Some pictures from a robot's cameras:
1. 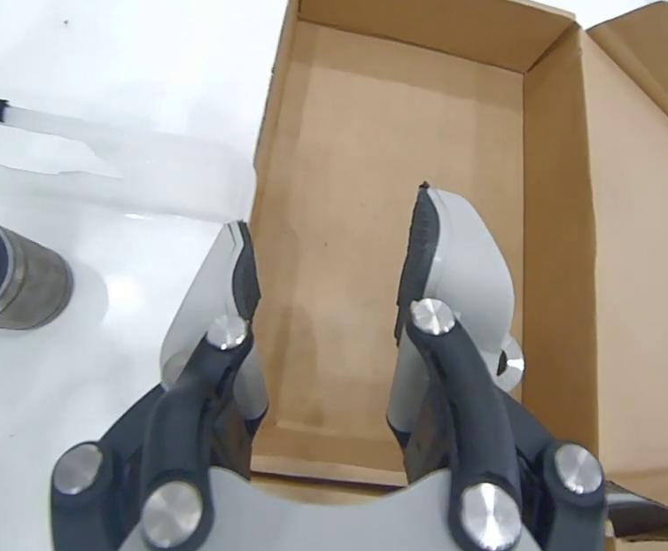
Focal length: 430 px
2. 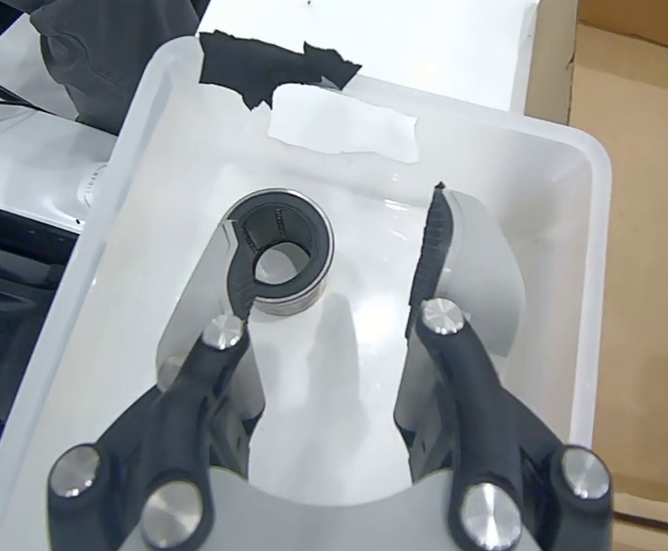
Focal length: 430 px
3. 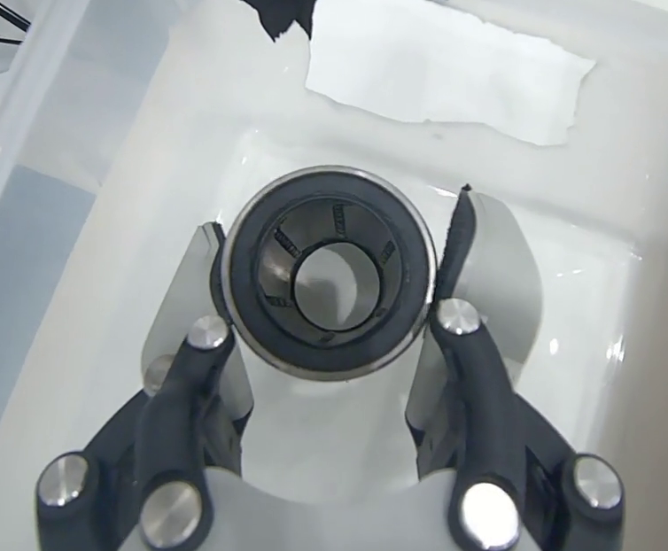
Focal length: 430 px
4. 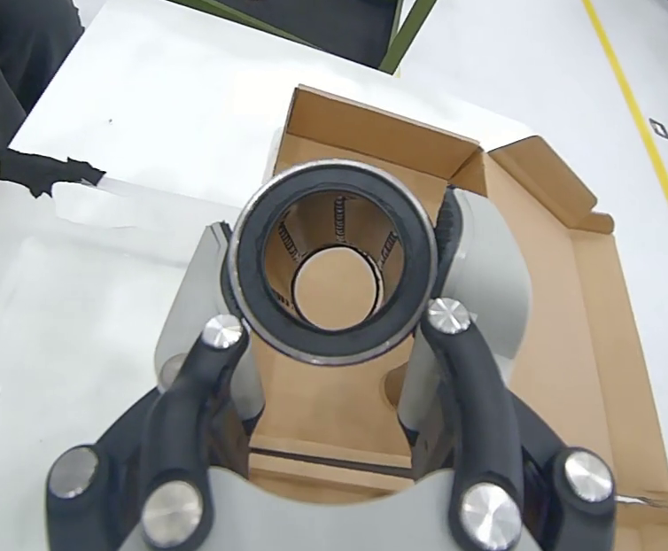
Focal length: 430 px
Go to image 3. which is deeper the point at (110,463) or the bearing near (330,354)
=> The bearing near (330,354).
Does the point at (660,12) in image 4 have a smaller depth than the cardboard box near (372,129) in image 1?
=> No.
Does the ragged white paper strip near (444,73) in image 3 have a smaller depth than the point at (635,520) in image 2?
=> Yes.
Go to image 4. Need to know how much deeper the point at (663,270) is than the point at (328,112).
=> ~108.4 cm.
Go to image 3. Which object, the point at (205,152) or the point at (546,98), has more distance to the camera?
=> The point at (205,152).
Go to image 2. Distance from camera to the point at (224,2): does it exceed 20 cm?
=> Yes.
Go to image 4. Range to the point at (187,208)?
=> ~29.9 cm.
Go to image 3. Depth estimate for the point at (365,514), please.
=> ~6.3 cm.
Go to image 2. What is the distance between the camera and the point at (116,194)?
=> ~15.7 cm.
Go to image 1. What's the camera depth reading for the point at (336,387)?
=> ~28.6 cm.
